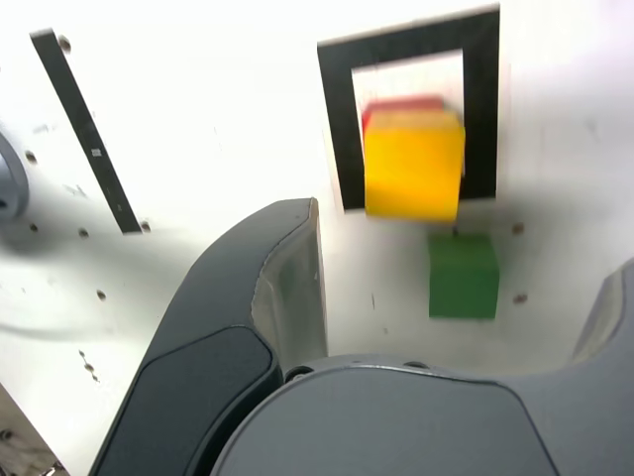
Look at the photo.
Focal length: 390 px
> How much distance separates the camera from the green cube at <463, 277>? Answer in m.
0.229 meters.
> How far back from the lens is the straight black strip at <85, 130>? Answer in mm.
281 millimeters.
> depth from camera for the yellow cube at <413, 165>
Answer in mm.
163 millimeters.
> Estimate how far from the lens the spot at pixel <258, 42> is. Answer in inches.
9.0 inches.
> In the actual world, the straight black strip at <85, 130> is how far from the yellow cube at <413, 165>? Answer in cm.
24.5 centimeters.
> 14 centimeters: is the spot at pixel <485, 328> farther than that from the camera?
Yes.
